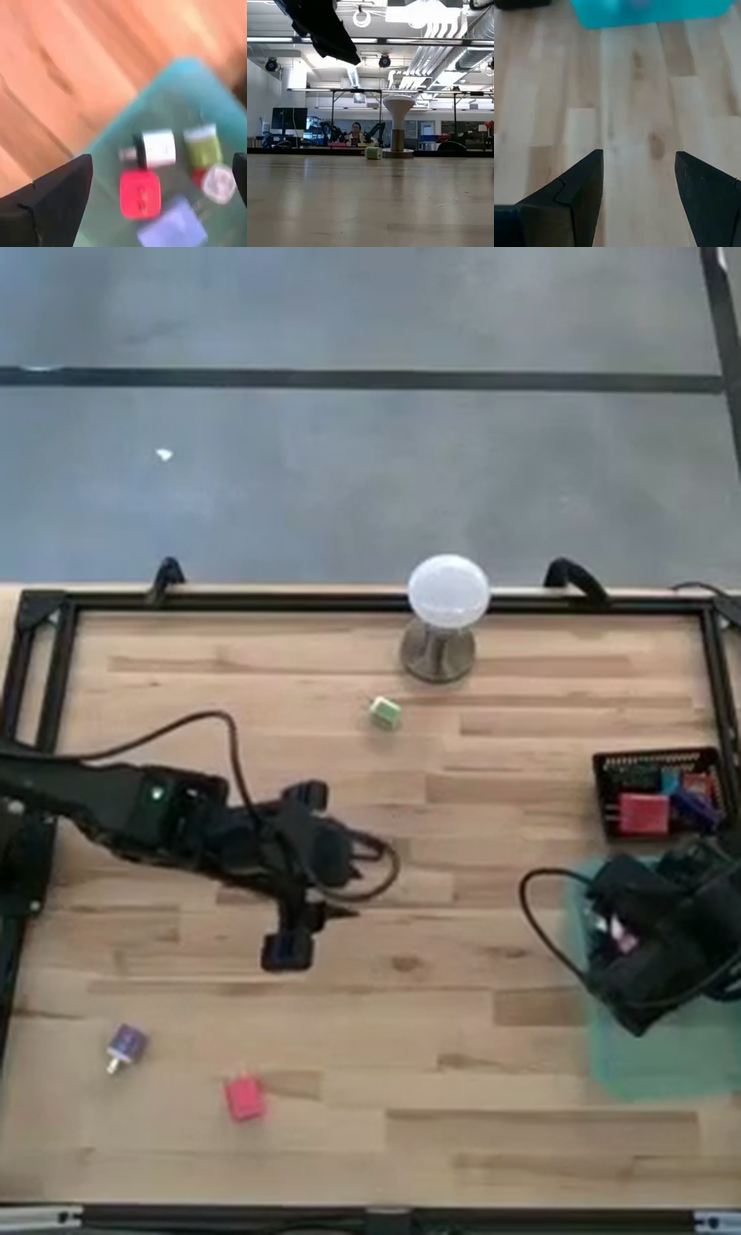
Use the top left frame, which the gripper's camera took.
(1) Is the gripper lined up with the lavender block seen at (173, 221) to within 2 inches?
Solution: No
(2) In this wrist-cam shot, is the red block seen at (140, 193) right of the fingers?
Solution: No
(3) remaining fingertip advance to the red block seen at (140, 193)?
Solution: 0.060 metres
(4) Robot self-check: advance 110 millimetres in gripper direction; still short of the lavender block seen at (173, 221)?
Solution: No
